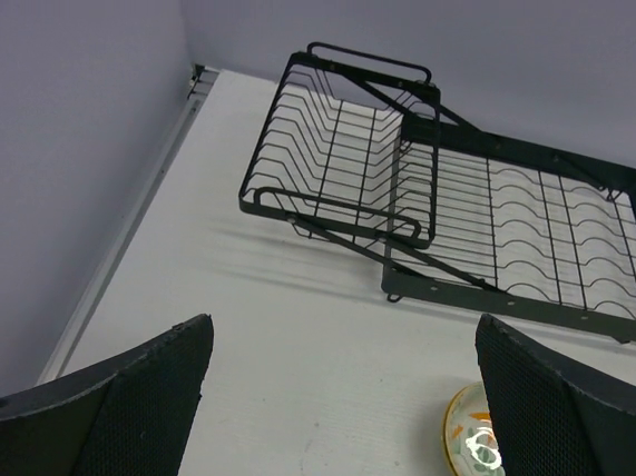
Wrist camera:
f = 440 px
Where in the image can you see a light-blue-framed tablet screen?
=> Not in frame.
Is the cream floral bowl located at <477, 450> to the gripper's left or to its right?
=> right
